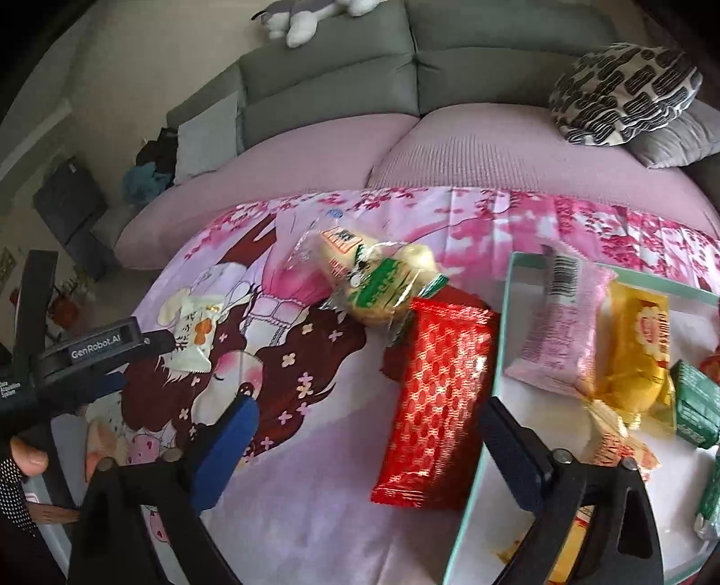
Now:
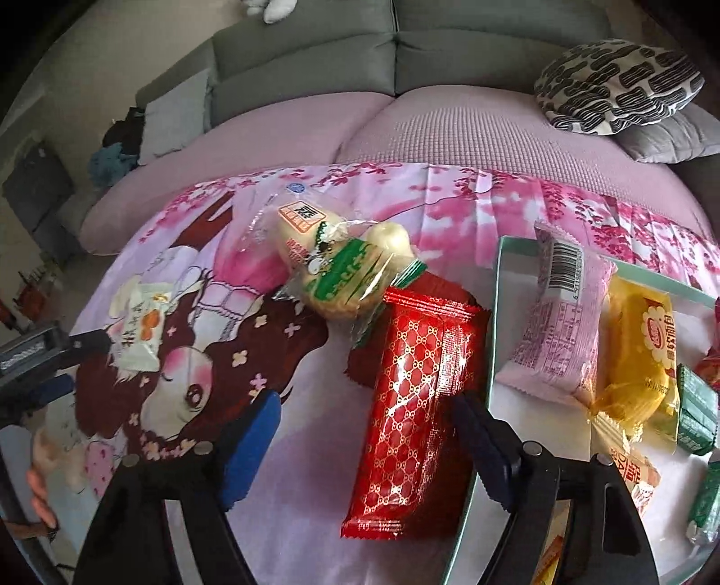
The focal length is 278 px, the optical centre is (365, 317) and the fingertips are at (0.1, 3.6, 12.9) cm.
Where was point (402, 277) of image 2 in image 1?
[427, 289]
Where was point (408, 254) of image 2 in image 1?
[433, 270]
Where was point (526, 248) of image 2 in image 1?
[535, 262]
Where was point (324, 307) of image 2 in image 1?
[364, 314]
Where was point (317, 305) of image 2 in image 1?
[358, 313]
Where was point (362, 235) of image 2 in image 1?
[394, 255]
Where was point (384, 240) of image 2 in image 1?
[412, 259]
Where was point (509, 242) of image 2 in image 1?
[520, 257]
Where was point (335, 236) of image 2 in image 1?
[371, 256]
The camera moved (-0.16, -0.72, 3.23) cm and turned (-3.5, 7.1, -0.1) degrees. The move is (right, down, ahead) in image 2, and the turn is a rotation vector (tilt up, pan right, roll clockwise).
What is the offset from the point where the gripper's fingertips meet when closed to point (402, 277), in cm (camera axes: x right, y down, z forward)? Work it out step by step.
Same point in image 1: (427, 289)
Lens distortion: too large to triangulate
Estimated depth ≈ 15.5 cm
Right of the camera = (x − centre x) × depth / focal length = (402 − 365) × 15.5 / 278 = 2.1 cm
Down from the camera = (y − centre y) × depth / focal length = (277 − 317) × 15.5 / 278 = -2.2 cm
Offset = (right, down, depth) − fingertips = (2.1, -2.2, 15.5) − (0.1, 3.6, 12.9) = (2.0, -5.8, 2.6) cm
If I closed now, would that point be between the fingertips? no
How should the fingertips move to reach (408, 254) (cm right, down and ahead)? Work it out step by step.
Same point in image 1: (433, 270)
Lens distortion: too large to triangulate
Estimated depth ≈ 17.7 cm
Right of the camera ≈ 2.9 cm
Down from the camera ≈ -4.1 cm
Offset = (right, down, depth) − fingertips = (2.9, -4.1, 17.7) − (0.1, 3.6, 12.9) = (2.8, -7.7, 4.8) cm
If I closed now, would that point be between the fingertips? no
